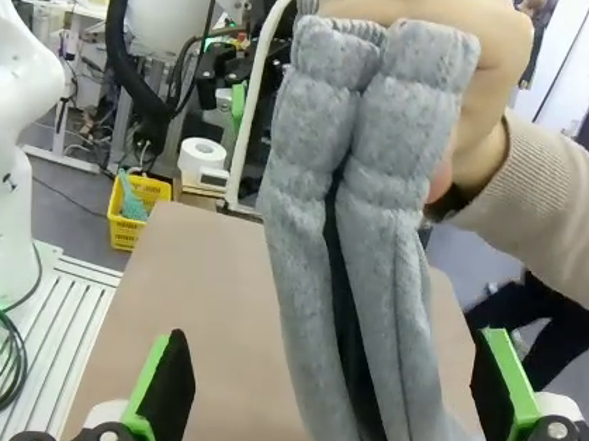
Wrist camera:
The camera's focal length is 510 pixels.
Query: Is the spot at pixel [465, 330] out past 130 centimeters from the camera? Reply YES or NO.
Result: NO
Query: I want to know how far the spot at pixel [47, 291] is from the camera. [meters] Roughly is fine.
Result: ~0.82 meters
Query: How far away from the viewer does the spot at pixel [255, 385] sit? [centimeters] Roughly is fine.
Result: ~64 centimeters
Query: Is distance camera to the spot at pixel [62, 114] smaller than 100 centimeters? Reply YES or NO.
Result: NO
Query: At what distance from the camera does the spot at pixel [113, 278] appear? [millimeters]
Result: ~909 millimeters
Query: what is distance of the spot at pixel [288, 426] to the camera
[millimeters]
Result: ~598 millimeters
